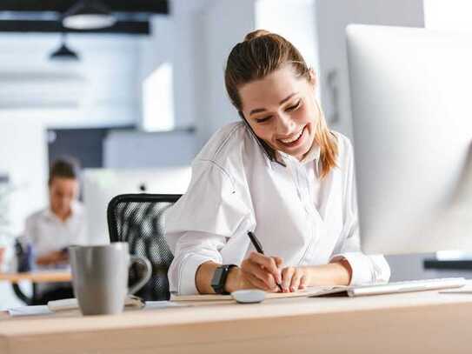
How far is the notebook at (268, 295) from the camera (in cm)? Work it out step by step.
Edge pixels: (170, 300), (347, 290)
Real size ≈ 33.2 cm
Size in pixels = √((347 − 170)² + (300 − 290)²) = 177 px
Focal length ≈ 840 px
Depth = focal length × real size ÷ size in pixels = 840 × 33.2 ÷ 177 = 157.6 cm
